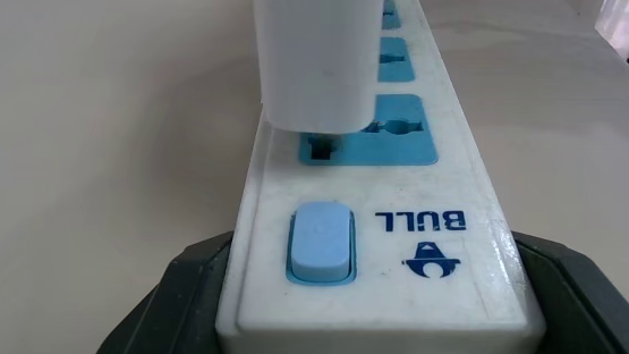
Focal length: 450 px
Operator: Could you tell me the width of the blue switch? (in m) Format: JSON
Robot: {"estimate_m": 0.013}
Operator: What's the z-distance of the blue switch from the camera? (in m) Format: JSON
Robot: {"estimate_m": 0.082}
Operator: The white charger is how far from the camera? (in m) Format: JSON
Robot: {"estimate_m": 0.067}
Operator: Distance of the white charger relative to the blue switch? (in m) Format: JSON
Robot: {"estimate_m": 0.036}
